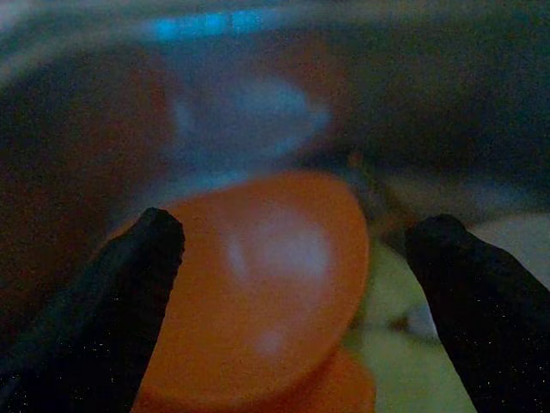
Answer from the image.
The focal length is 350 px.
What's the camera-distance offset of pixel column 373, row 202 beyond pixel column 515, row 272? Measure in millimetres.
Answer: Around 258 millimeters
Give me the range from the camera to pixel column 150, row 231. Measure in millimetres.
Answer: Around 84 millimeters
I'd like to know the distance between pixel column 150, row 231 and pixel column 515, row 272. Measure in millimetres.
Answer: Around 81 millimeters
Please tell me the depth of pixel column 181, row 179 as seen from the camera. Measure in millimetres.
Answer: Around 353 millimeters
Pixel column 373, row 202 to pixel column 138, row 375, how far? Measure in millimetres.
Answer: Around 285 millimeters
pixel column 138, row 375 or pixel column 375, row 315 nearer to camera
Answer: Pixel column 138, row 375
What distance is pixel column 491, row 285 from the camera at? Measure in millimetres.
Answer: Around 67 millimeters
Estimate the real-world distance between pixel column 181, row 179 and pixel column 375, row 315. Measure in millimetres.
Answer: Around 224 millimeters
